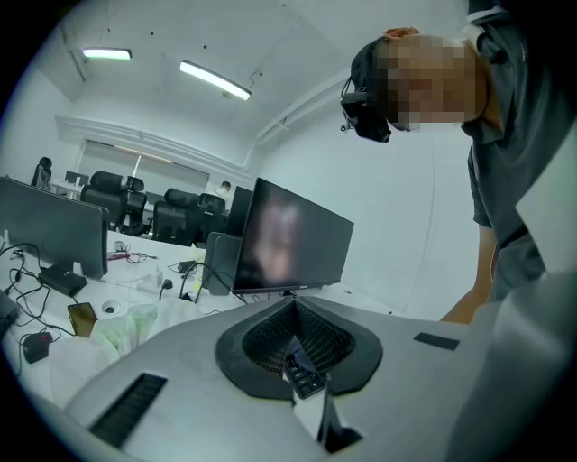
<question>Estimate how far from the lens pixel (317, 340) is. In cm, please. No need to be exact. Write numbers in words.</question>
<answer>eight centimetres</answer>
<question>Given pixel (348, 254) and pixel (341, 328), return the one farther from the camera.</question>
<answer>pixel (348, 254)</answer>
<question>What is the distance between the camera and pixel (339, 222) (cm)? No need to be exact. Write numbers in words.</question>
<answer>sixty-five centimetres</answer>
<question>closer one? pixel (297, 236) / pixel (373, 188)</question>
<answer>pixel (297, 236)</answer>
